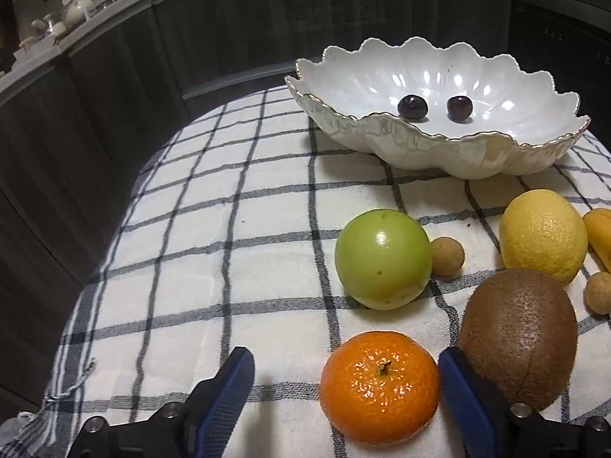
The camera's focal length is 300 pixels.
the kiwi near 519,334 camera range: 9 centimetres
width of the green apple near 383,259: 5 centimetres
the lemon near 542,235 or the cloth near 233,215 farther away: the cloth
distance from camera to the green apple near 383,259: 13 centimetres
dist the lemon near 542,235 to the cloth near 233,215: 20 centimetres
